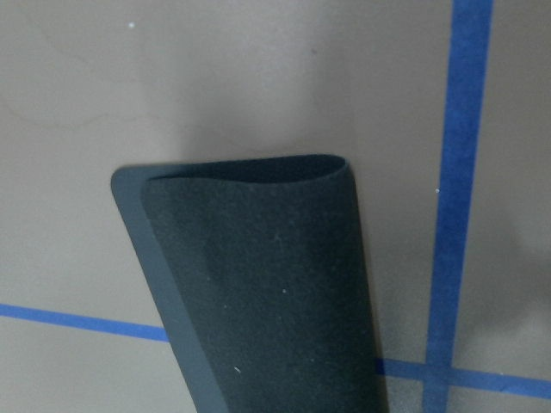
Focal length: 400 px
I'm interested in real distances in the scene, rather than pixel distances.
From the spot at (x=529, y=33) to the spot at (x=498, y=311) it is 9.5 centimetres.
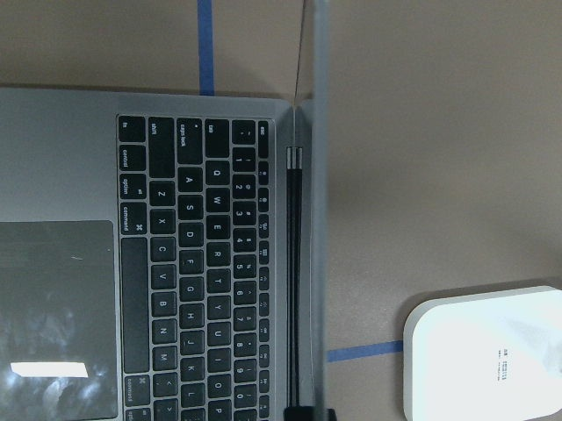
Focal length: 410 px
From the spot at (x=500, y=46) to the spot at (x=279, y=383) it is 32.5 centimetres.
